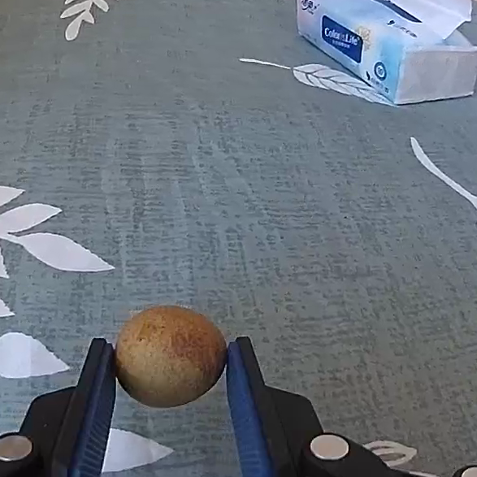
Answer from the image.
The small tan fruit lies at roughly 0.113 m from the camera.
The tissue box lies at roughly 0.310 m from the camera.
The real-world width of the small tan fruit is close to 0.026 m.
